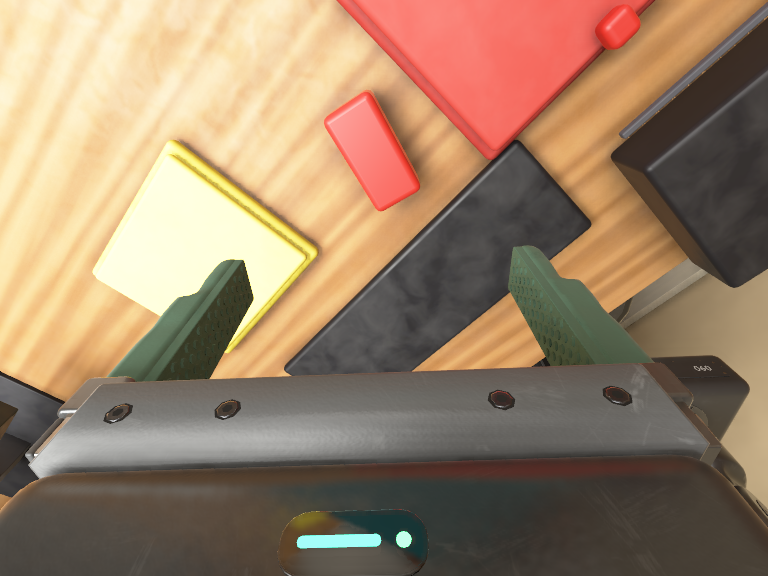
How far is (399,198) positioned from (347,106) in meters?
0.11

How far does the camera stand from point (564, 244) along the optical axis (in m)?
0.51

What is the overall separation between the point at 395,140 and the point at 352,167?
0.06 meters

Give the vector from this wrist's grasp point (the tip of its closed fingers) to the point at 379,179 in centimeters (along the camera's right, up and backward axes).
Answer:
(-0.3, 11.6, -26.8)

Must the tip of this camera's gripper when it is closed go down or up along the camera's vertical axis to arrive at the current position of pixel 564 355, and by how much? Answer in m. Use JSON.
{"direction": "down", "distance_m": 0.026}

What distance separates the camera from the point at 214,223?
0.48m

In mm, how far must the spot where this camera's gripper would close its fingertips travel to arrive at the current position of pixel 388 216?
354

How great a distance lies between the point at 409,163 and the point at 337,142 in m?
0.08

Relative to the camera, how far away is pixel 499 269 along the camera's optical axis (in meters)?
0.53

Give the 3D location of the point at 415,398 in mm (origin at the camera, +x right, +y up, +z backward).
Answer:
(6, -20, -71)

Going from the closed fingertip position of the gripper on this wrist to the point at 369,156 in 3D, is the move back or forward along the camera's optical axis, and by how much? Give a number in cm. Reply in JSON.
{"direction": "forward", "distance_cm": 25.6}

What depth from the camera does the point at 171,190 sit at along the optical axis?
18.06 inches

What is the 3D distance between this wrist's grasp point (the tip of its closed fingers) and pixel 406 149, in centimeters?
34.1

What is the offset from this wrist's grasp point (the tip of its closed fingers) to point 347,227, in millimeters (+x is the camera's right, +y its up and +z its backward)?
(-47, 75, -350)

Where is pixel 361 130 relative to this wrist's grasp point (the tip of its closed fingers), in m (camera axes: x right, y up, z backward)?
(-0.021, 0.161, -0.242)

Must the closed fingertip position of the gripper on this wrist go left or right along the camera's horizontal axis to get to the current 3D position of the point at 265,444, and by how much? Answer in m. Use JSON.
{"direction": "left", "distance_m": 0.017}

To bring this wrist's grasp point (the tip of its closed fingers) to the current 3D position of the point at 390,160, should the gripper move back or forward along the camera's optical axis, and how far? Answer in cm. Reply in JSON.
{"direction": "forward", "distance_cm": 25.8}

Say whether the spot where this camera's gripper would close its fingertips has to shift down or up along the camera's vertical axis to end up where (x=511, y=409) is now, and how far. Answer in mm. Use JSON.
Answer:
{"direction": "down", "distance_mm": 28}

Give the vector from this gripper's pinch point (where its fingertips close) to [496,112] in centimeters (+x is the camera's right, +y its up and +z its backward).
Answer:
(12.3, 18.1, -24.6)

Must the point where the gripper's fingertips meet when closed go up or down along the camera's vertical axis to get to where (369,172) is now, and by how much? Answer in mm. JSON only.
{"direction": "up", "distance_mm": 123}
